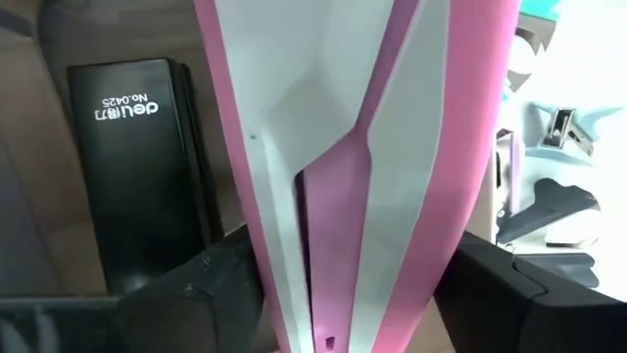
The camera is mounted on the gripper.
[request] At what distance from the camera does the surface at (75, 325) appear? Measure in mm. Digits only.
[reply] 34
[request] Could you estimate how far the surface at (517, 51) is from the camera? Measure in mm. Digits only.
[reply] 147
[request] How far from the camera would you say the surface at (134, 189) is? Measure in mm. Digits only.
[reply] 90
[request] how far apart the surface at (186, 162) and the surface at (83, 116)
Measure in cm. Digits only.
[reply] 3
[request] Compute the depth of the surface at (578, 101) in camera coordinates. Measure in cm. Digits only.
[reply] 18
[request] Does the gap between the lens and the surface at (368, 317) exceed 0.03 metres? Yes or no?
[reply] yes
